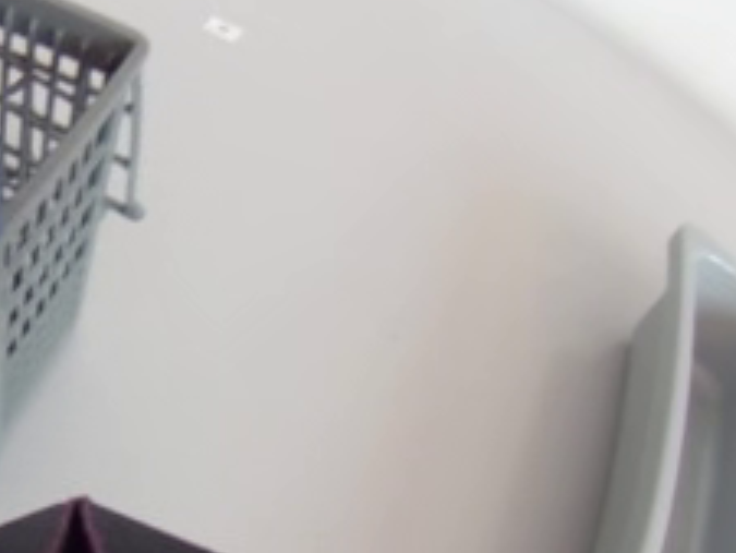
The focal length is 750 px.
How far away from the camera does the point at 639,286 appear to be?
1.268ft

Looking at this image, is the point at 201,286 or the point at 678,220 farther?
the point at 678,220

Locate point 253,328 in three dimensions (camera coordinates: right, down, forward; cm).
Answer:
(-4.1, 1.9, 26.6)

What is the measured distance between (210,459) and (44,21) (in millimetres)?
143

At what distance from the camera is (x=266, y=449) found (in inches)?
9.48

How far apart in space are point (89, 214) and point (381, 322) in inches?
5.63

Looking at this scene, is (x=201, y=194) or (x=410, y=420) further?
(x=201, y=194)

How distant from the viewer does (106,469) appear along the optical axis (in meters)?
0.212

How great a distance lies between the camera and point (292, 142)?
33.6 cm

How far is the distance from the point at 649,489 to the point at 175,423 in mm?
164

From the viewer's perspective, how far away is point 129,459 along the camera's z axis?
0.218 meters

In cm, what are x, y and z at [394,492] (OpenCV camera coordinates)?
(1.2, 7.3, 25.2)

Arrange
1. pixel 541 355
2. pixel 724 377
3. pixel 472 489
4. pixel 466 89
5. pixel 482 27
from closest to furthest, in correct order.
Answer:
pixel 472 489 < pixel 541 355 < pixel 724 377 < pixel 466 89 < pixel 482 27

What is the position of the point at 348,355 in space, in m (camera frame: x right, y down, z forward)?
(-0.007, 0.029, 0.278)

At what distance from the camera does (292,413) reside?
0.831 ft

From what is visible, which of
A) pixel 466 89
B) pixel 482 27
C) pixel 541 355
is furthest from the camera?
pixel 482 27

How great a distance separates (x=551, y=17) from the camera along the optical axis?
550 millimetres

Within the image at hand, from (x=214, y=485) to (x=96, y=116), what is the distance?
128 mm

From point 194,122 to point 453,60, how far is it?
0.190 m

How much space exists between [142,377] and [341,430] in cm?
7.2

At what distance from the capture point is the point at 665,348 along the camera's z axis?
0.939 ft

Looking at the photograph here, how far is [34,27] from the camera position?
6.22 inches

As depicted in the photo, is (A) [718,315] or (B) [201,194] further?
(A) [718,315]
